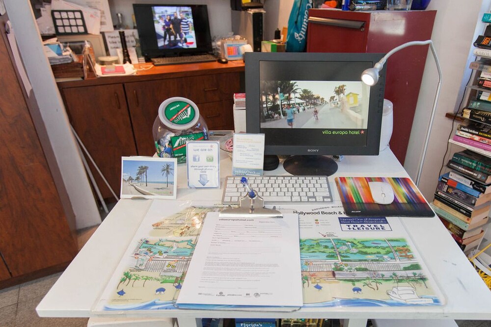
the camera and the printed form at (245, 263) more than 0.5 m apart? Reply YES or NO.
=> YES
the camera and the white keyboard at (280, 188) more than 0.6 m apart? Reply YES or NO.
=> YES
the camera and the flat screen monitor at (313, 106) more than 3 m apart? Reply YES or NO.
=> NO
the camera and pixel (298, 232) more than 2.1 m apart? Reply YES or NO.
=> NO
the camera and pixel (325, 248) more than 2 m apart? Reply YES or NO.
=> NO
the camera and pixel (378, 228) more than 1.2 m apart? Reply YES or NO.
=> NO
